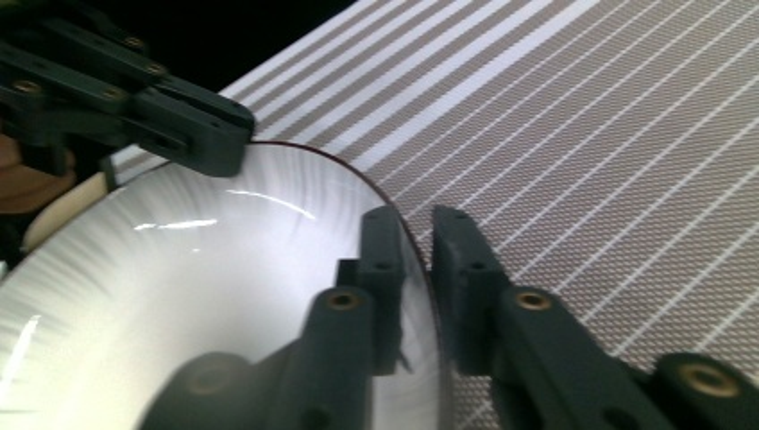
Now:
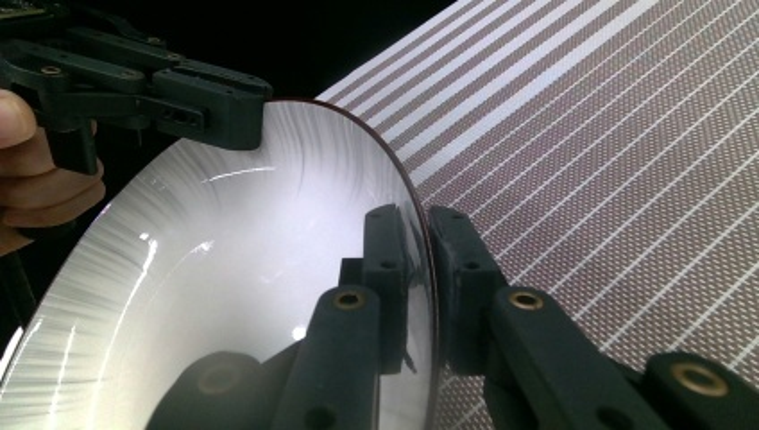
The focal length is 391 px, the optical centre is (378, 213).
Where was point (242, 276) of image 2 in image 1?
[252, 209]
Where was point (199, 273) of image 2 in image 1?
[205, 205]
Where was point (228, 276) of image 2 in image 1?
[236, 209]
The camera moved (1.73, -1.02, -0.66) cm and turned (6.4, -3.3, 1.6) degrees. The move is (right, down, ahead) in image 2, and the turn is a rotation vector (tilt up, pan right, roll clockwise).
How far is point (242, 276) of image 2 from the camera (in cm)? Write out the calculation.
Same point in image 1: (252, 209)
Lens distortion: small
With the camera's turn undone = (252, 209) rotated by (-6.4, 3.3, -1.6) degrees = (276, 256)
Shift in x = 276 − 242 = 34 px
Pixels from centre = 276 − 378 = -102 px
Depth = (focal length × move right − pixels from centre × move ahead) / shift = (391 × 1.73 − (-102) × (-0.66)) / 34 = (676.43 − 67.32) / 34 = 609.11 / 34 = 17.9 cm
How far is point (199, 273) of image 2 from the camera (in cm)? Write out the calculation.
Same point in image 1: (205, 205)
Lens distortion: small
With the camera's turn undone = (205, 205) rotated by (-6.4, 3.3, -1.6) degrees = (231, 253)
Shift in x = 231 − 199 = 32 px
Pixels from centre = 231 − 378 = -147 px
Depth = (focal length × move right − pixels from centre × move ahead) / shift = (391 × 1.73 − (-147) × (-0.66)) / 32 = (676.43 − 97.02) / 32 = 579.41 / 32 = 18.1 cm
